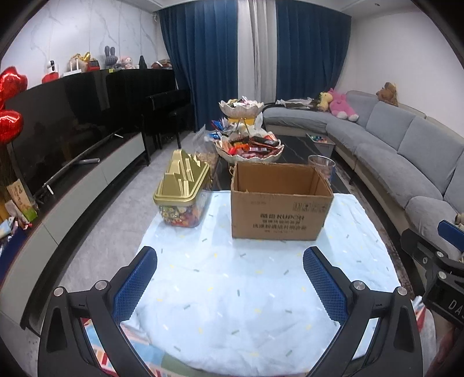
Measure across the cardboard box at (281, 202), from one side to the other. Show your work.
Actual size ≈ 20.5 cm
Edge pixels: (280, 239), (283, 163)
Size in the image = √((283 − 280)² + (239 − 163)²) = 76 px
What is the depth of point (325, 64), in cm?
187.1
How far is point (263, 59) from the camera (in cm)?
204.3
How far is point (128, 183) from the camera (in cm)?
151.1
